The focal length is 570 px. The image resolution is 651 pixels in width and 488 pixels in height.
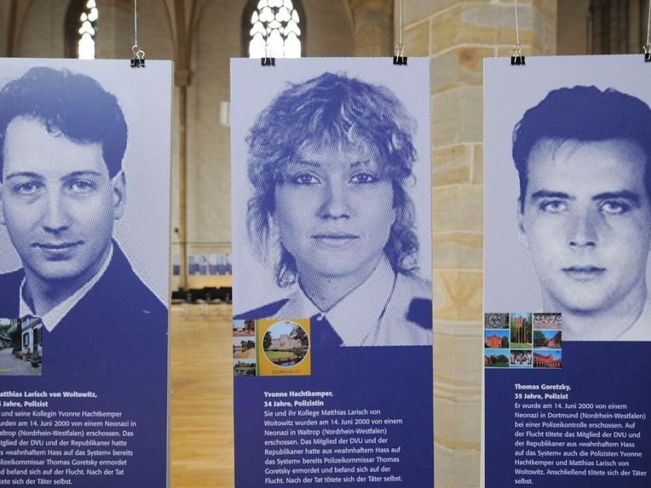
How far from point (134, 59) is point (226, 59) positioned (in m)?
16.0

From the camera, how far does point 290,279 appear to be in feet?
9.29

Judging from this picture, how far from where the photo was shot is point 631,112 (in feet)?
9.16

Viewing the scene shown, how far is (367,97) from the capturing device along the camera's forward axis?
2.84 m

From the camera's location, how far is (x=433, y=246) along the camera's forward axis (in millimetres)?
3392

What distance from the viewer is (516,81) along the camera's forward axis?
2832mm

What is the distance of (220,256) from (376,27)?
8.46 meters

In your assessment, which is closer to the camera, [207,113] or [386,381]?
[386,381]

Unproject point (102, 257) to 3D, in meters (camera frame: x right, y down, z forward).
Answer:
(-1.10, 0.06, 2.79)

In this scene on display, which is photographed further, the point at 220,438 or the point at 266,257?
the point at 220,438

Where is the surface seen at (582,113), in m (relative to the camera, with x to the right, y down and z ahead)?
(1.27, -0.65, 2.81)

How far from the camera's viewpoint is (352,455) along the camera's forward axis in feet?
9.21

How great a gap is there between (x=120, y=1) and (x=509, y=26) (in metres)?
9.88

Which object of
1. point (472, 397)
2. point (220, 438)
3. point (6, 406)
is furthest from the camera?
point (220, 438)

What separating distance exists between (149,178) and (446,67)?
1.82m

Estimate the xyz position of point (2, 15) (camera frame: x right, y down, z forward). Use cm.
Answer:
(-942, -667, 1654)

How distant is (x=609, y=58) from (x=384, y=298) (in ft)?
5.32

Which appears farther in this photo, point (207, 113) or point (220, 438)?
point (207, 113)

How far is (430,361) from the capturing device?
9.36 feet

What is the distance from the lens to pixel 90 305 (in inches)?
110

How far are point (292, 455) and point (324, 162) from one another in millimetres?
1460

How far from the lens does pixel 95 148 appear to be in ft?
9.13

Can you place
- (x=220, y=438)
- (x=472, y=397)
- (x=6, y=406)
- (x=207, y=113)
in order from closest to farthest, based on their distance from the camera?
(x=6, y=406) < (x=472, y=397) < (x=220, y=438) < (x=207, y=113)
